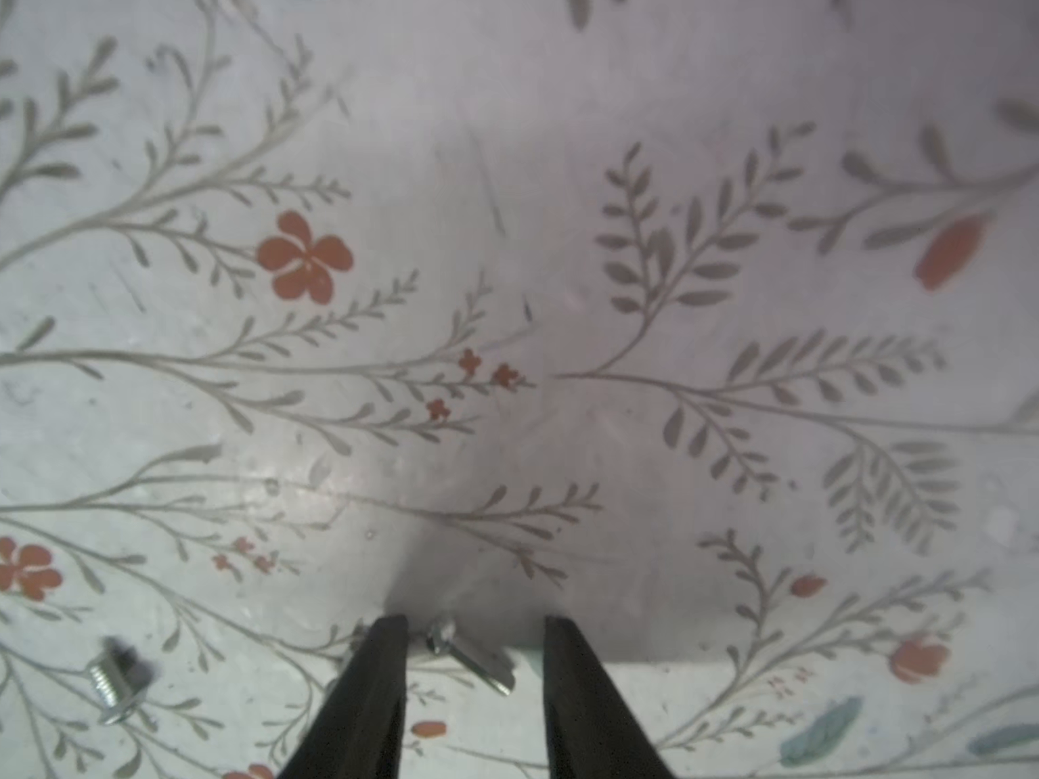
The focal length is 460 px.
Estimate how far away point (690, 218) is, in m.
0.071
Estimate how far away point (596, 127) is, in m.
0.067
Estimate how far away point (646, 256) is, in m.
0.073
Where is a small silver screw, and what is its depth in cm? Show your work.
Position in the image: (114, 690)
Opposite edges: (90, 663), (128, 717)
Size in pixels = √((128 − 90)² + (717 − 663)²) = 66 px
Physical size ≈ 1.4 cm
Distance from the camera = focal length × physical size / size in pixels = 460 × 1.4 / 66 = 9.8 cm
